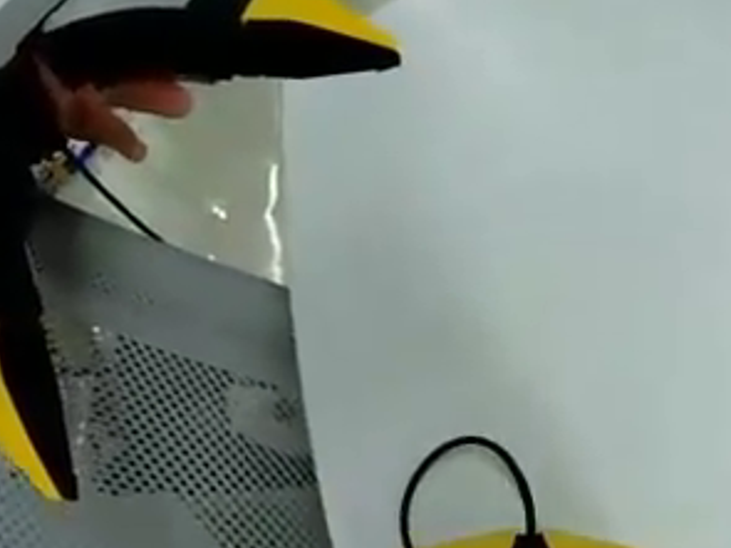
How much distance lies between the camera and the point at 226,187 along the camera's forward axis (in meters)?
2.54

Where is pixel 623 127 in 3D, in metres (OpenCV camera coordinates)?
(0.096, -0.058, 0.178)

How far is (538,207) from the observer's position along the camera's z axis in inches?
7.06

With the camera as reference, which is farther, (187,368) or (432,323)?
(187,368)

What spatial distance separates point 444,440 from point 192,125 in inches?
138.92

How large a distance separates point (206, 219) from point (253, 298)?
2.32m

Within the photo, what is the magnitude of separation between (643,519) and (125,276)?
20.6 centimetres

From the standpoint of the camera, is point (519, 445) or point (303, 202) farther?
point (303, 202)

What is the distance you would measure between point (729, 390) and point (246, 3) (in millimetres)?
171

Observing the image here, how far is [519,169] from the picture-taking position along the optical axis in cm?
19.7

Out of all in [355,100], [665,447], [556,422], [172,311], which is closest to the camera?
[665,447]

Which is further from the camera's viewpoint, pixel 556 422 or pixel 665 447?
pixel 556 422

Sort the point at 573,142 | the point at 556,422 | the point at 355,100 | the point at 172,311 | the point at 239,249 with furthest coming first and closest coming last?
the point at 239,249, the point at 355,100, the point at 172,311, the point at 573,142, the point at 556,422

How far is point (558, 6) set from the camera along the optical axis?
267 millimetres

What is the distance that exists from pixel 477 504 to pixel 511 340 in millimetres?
51

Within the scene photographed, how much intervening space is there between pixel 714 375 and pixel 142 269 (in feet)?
0.71

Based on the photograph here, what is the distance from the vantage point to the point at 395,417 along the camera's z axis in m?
0.16

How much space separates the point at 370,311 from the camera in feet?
0.65

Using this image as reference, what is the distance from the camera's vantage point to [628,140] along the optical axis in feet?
0.57

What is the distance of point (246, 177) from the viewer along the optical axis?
2510mm

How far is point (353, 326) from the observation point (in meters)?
0.20

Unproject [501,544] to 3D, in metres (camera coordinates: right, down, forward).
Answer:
(0.024, 0.055, 0.094)

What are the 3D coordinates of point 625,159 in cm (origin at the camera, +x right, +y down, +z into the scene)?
(9.1, -4.2, 16.8)
